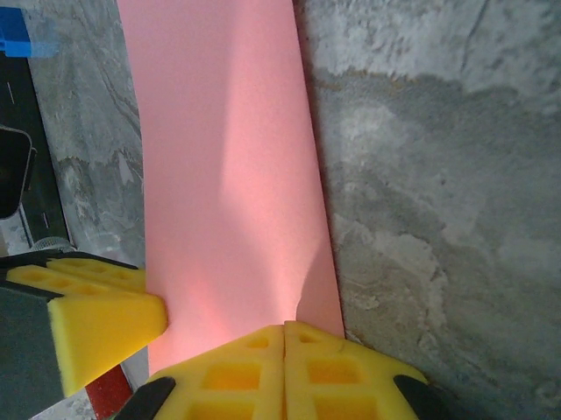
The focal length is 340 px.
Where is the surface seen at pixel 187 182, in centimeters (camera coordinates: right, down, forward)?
(-3.3, -1.0, 12.0)

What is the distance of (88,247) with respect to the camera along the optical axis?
35.7 cm

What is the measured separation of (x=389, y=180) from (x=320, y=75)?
2.5 centimetres

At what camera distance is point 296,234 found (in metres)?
0.082

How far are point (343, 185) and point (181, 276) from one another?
92mm

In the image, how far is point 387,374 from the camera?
64 millimetres

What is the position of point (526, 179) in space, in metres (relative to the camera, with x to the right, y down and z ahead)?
(0.032, -0.004, 0.044)

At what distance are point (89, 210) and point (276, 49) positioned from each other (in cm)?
28.3

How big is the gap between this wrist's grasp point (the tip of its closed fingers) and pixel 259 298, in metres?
0.015

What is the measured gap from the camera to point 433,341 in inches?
2.42

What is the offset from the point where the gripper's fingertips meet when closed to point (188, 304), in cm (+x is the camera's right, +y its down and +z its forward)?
(-3.8, 0.2, 4.4)

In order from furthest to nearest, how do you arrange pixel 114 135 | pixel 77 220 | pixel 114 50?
pixel 77 220
pixel 114 135
pixel 114 50

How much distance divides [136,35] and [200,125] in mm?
51

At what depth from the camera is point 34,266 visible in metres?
0.148

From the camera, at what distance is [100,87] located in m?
0.182

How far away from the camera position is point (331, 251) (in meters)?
0.076

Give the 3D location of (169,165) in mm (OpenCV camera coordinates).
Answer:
(-42, -17, 128)

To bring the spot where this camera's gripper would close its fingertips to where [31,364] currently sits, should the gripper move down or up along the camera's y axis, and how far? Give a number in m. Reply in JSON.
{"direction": "down", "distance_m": 0.018}

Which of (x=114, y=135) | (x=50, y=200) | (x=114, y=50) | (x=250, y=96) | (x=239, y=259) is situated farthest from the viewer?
(x=50, y=200)

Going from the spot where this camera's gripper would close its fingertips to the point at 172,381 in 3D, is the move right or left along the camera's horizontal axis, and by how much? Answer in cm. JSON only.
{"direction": "left", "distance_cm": 2.1}

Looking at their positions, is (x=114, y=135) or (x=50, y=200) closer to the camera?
(x=114, y=135)

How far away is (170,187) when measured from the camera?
13.1cm

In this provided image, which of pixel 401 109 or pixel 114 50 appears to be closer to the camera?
pixel 401 109

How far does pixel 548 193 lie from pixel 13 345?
0.156 metres

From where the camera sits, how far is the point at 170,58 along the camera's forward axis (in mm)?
108

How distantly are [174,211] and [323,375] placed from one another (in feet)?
0.284
